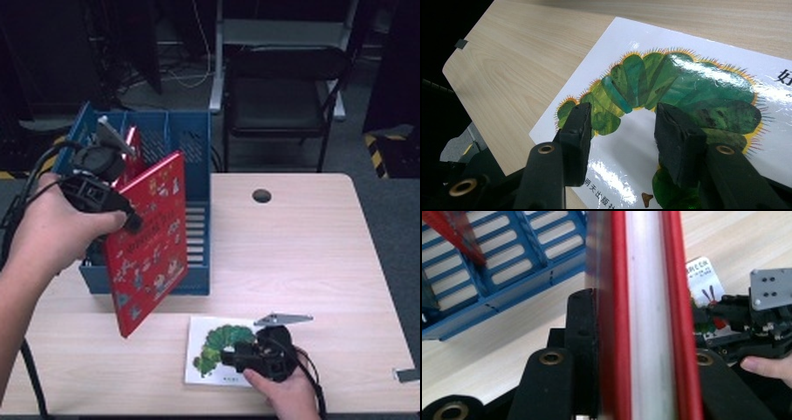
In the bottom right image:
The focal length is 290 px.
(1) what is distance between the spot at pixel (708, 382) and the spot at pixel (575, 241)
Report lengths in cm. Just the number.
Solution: 37.3
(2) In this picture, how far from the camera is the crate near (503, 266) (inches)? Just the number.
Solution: 15.4
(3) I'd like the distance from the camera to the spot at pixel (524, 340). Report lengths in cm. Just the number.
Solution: 39.3
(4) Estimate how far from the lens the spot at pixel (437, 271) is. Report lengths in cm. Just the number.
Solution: 37.3
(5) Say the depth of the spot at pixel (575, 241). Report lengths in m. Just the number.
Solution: 0.415
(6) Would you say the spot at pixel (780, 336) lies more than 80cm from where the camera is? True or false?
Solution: False.
